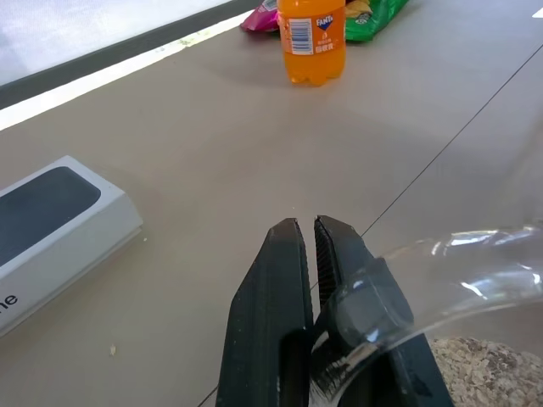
[INFO] the point at [149, 324]-to-orange drink bottle located at [313, 38] depth gap (cm): 13.0
[INFO] the point at [503, 49] depth from viewpoint (cm): 32.2
[INFO] the point at [344, 70] depth from viewpoint (cm): 34.2
[INFO] the point at [399, 30] or the point at [306, 16] farther away: point at [399, 30]
[INFO] further back: the point at [295, 13] or the point at [35, 120]: point at [35, 120]
